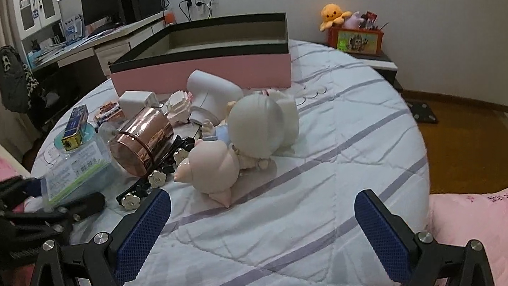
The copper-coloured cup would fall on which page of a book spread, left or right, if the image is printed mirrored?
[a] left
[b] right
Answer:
b
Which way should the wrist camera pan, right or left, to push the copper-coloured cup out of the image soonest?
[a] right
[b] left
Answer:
a
